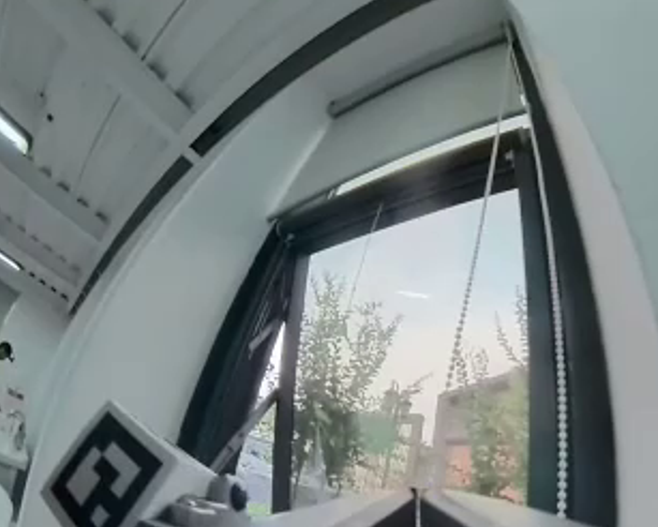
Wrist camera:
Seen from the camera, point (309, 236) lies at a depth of 0.93 meters.
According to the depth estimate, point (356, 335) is 0.74 meters from the camera.
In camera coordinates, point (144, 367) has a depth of 0.65 meters.
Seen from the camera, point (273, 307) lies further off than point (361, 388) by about 0.23 meters.
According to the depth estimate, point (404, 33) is 1.09 meters from the camera.
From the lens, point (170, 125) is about 1.91 meters away.
